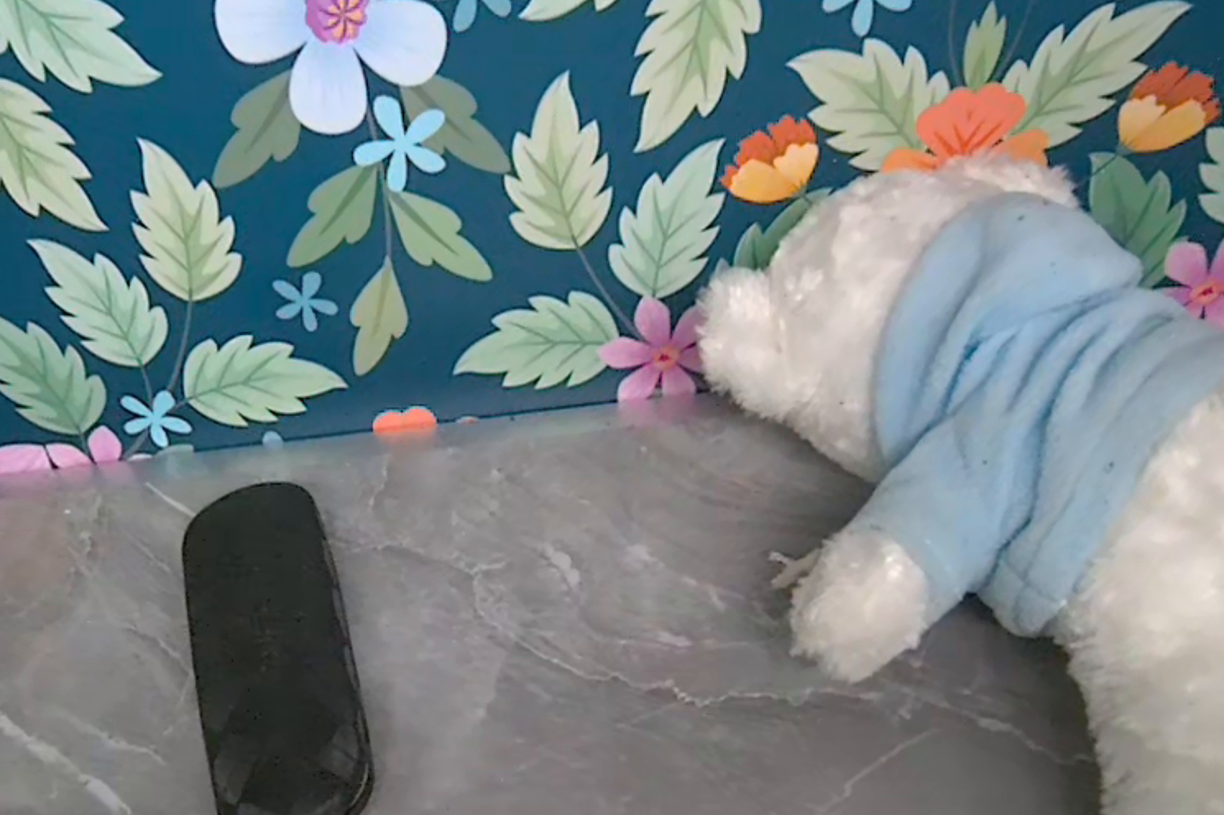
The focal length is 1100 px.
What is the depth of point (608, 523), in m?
0.477
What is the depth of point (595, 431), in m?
0.508
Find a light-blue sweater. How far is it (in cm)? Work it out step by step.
Location: (1042, 372)
Edges: (897, 542), (1134, 262)
Size in pixels = √((1134 - 897)² + (542 - 262)²) = 367 px
Real size ≈ 11.5 cm
Depth = focal length · real size / size in pixels = 1100 · 11.5 / 367 = 34.5 cm
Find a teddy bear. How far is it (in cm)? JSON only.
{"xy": [1108, 480], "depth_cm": 33.3}
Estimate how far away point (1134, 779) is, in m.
0.317
